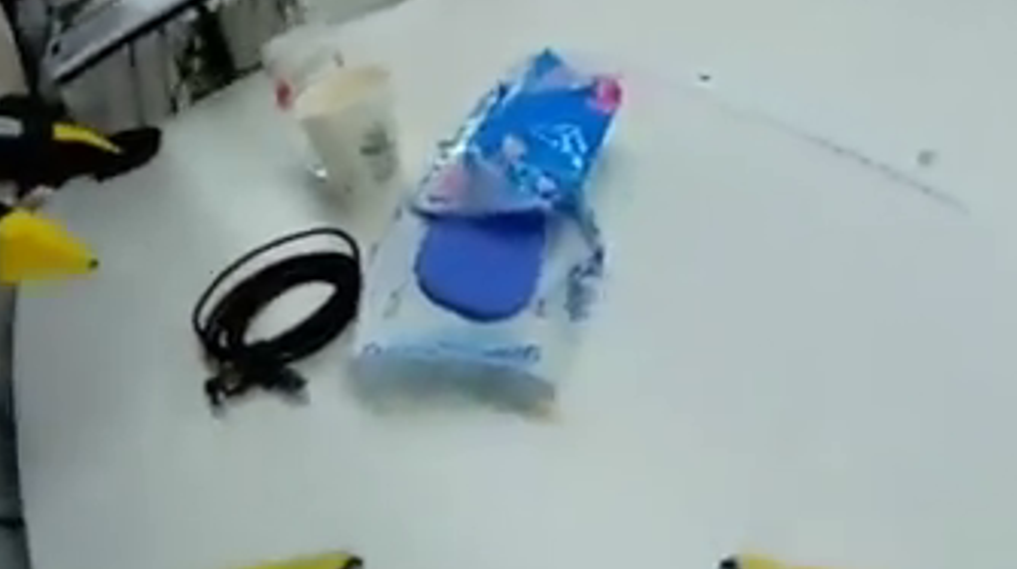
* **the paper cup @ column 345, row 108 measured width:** 0.060 m
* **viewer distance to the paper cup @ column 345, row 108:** 0.388 m
